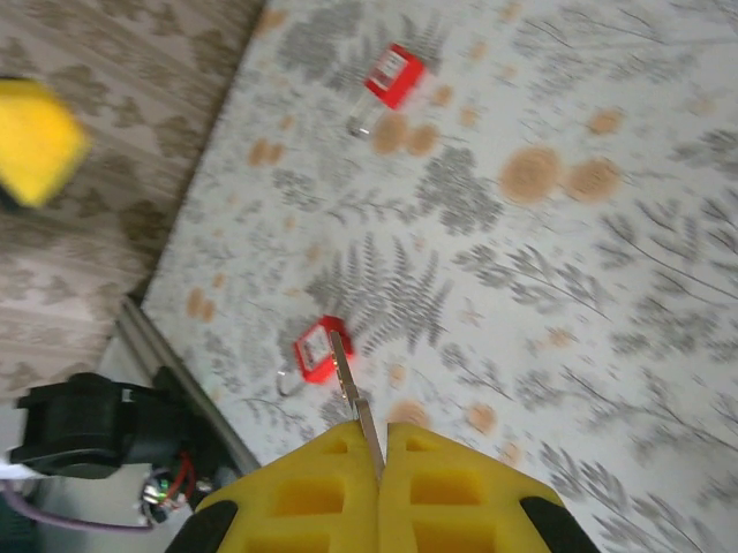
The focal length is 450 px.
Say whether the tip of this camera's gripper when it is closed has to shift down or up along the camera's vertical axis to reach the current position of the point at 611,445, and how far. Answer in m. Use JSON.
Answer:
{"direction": "down", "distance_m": 0.053}

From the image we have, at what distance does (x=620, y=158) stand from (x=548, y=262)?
7.3 cm

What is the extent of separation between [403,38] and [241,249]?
282mm

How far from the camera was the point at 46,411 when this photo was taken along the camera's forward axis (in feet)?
1.28

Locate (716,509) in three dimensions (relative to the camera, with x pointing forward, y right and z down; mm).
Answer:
(200, 155, 105)

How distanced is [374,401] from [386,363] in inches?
1.19

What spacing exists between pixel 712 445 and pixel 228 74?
0.75m

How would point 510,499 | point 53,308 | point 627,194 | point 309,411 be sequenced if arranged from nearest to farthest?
1. point 510,499
2. point 627,194
3. point 309,411
4. point 53,308

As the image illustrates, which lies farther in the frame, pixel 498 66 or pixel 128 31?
pixel 128 31

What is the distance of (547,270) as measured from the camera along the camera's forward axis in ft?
0.91

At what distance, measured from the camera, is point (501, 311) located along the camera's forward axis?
292mm

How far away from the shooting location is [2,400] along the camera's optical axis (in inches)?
25.98

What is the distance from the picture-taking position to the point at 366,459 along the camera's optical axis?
2.94 inches

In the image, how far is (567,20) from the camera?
0.31 meters

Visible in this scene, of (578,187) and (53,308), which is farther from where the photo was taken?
(53,308)

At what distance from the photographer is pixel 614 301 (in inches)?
9.80

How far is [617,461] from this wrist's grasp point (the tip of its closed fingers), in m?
0.19

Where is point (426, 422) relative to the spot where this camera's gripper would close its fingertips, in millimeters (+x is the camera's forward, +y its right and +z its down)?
(215, 36, 65)

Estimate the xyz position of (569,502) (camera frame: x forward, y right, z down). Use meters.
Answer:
(0.239, 0.105, 0.122)

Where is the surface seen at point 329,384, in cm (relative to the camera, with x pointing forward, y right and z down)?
(37.7, -3.6, 9.0)

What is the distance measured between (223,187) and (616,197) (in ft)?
1.57

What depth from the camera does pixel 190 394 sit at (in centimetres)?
50.3

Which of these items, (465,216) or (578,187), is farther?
(465,216)

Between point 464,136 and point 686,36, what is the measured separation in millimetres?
146

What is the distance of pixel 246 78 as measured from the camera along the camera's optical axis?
62.5 cm

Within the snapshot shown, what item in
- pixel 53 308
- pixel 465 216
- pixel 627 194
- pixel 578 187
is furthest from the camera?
pixel 53 308

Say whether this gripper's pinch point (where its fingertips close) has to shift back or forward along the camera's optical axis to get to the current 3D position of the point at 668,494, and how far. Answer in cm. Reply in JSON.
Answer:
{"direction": "forward", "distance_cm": 11.9}
